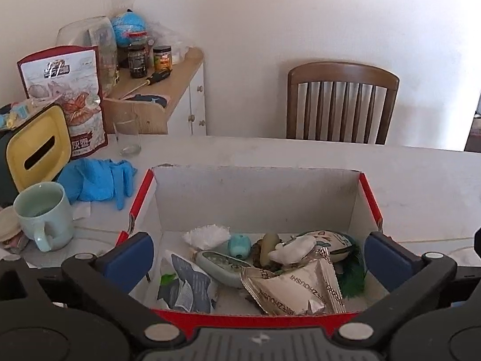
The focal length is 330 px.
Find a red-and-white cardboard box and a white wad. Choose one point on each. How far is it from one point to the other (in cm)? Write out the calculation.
Red-and-white cardboard box: pixel (254, 192), depth: about 43.0 cm
White wad: pixel (207, 234), depth: about 42.0 cm
Gap in the image plane: about 8.3 cm
Depth gap = 43.0 - 42.0 = 1.0 cm
Distance = sqrt(gap in the image plane^2 + depth gap^2) = sqrt(8.3^2 + 1.0^2) = 8.4 cm
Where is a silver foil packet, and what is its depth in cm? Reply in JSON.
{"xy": [293, 287], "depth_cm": 30.0}
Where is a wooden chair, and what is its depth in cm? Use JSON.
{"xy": [342, 104], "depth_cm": 128.8}
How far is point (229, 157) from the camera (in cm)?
64.3
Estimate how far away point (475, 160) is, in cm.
65.6
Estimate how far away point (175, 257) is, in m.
0.344
